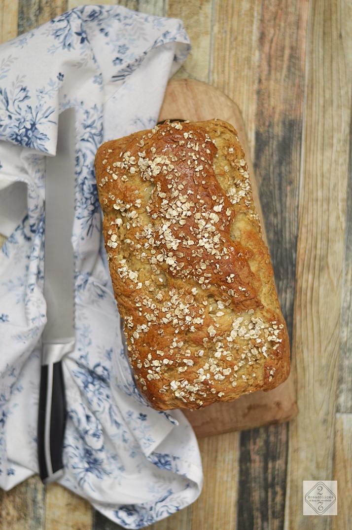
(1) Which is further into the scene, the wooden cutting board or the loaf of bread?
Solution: the wooden cutting board
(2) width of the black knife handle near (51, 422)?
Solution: around 2.5 centimeters
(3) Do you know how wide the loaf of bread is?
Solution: around 13.0 centimeters
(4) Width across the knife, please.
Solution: around 2.4 centimeters
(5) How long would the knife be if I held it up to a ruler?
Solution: around 34.2 centimeters
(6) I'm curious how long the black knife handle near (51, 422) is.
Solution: around 11.0 centimeters
